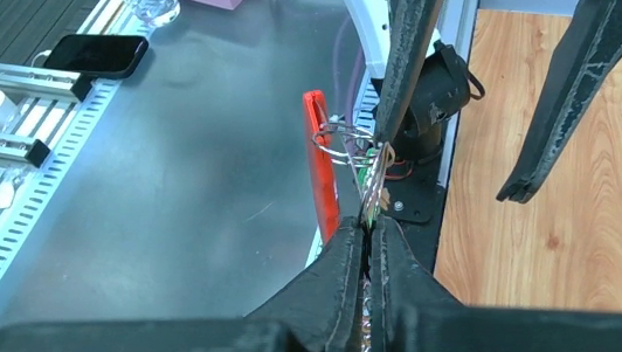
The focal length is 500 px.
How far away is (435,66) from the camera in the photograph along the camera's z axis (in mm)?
458

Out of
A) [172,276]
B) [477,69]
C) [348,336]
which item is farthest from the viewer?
[477,69]

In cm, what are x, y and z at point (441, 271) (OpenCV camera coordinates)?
(13.4, 9.8, 50.3)

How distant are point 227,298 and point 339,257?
0.446 meters

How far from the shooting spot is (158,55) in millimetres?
753

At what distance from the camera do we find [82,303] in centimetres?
56.3

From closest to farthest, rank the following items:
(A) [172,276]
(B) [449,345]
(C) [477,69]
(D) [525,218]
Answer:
(B) [449,345], (D) [525,218], (A) [172,276], (C) [477,69]

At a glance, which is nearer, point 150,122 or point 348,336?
point 348,336

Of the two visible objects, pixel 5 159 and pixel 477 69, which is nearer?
pixel 477 69

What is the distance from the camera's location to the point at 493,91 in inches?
23.93

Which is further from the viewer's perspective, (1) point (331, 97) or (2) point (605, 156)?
(1) point (331, 97)

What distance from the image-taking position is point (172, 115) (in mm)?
685

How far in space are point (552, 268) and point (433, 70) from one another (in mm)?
231

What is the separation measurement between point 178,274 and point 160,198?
0.343 feet

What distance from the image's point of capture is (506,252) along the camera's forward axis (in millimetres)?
498

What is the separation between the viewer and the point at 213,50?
0.738m

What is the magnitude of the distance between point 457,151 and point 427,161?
44 mm

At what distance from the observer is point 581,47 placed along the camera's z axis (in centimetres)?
11.4

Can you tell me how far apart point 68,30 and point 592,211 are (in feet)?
7.210

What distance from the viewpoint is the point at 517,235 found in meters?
0.506

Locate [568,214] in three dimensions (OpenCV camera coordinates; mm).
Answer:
(274, 41, 505)

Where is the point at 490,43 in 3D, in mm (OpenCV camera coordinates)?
(242, -178, 651)

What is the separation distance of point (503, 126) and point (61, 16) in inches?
85.59
